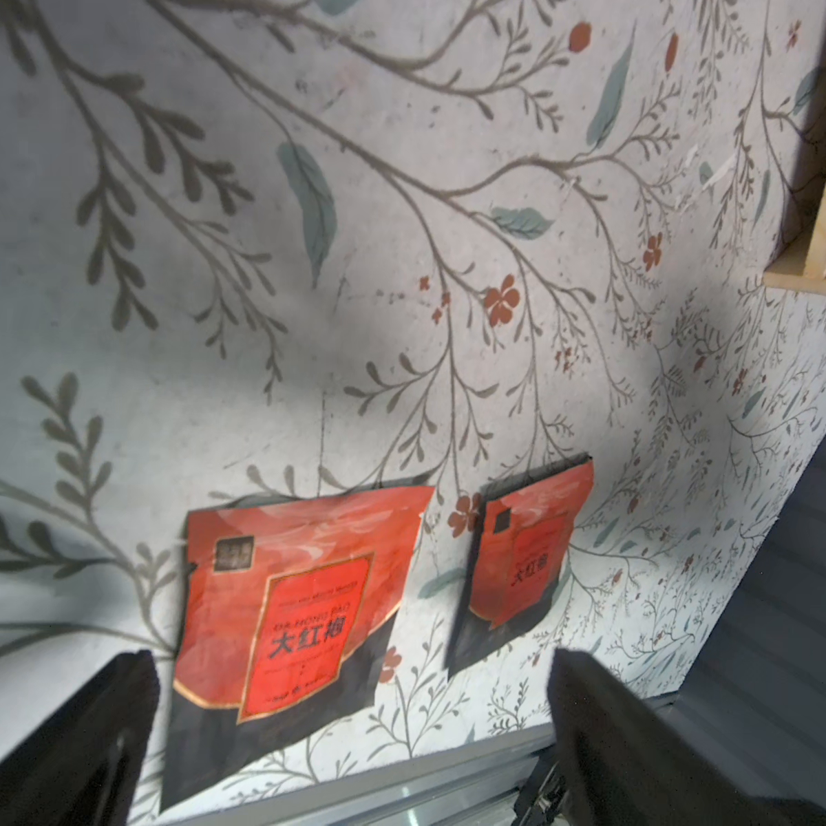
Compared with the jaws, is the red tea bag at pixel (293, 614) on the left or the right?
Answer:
left
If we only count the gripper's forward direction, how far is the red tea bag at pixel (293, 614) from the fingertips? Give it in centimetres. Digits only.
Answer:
3.2
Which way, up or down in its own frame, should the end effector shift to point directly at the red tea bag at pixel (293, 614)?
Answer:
down
